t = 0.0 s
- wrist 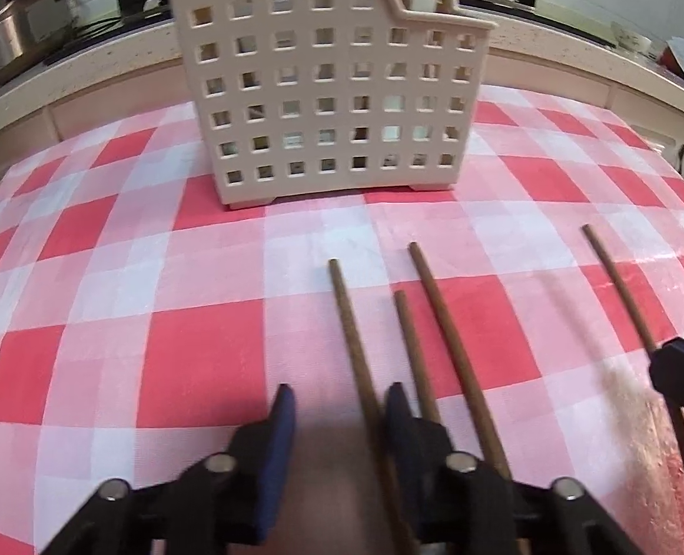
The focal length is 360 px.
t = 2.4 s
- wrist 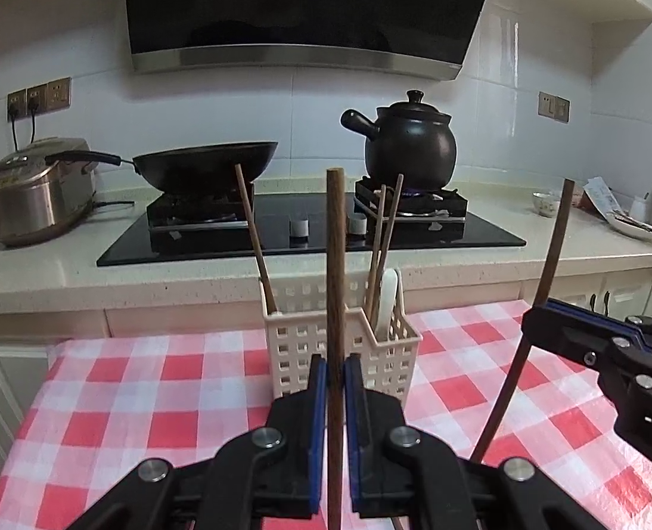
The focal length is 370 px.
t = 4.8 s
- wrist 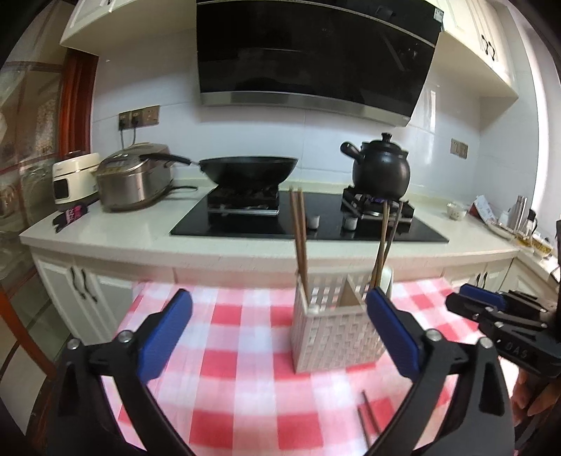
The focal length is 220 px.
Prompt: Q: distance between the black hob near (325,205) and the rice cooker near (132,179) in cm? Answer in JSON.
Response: {"value_cm": 66.4}

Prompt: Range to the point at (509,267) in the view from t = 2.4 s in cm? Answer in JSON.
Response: {"value_cm": 58.6}

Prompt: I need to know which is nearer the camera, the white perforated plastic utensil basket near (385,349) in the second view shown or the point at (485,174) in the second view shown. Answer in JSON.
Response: {"value": "white perforated plastic utensil basket near (385,349) in the second view shown"}

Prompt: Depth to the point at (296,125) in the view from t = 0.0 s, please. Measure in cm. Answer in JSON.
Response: {"value_cm": 16.8}

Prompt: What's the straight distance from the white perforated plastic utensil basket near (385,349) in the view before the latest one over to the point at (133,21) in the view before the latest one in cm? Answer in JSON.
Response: {"value_cm": 91.3}

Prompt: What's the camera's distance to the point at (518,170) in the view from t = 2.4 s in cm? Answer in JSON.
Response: {"value_cm": 119.3}

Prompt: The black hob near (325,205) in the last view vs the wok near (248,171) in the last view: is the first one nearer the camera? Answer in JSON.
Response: {"value": false}

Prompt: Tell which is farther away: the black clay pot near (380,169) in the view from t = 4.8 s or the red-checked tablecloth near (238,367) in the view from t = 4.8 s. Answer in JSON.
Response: {"value": "black clay pot"}

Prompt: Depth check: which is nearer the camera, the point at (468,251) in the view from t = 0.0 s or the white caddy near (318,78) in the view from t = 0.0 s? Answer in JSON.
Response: {"value": "white caddy near (318,78) in the view from t = 0.0 s"}

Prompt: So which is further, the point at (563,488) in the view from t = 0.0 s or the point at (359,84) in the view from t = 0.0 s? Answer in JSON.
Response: {"value": "point at (359,84) in the view from t = 0.0 s"}

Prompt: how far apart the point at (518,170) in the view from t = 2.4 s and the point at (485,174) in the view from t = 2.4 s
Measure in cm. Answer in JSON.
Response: {"value_cm": 15.5}

